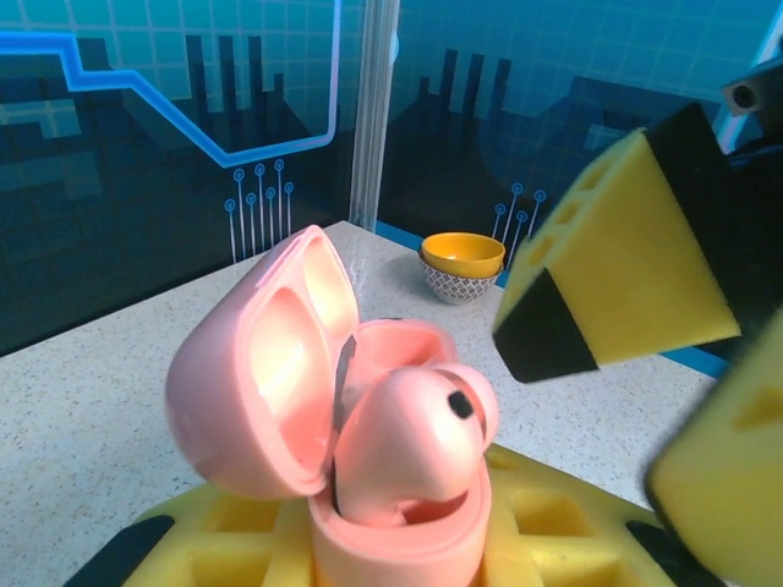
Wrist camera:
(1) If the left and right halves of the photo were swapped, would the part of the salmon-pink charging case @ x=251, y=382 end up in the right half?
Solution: yes
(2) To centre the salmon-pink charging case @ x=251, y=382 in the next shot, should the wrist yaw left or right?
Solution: left
